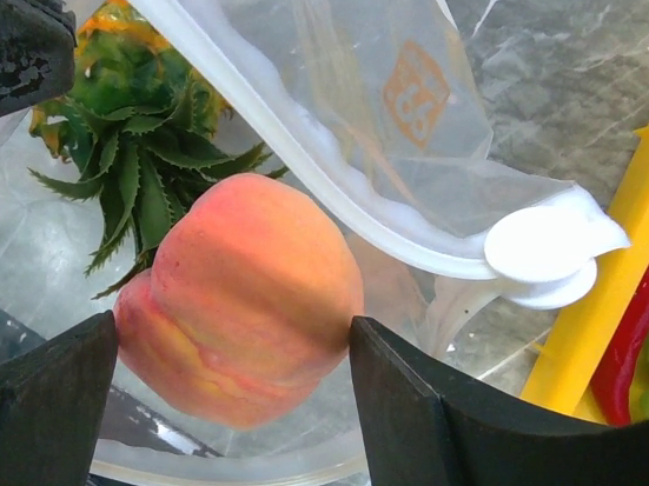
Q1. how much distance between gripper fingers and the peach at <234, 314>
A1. approx 0.013 meters

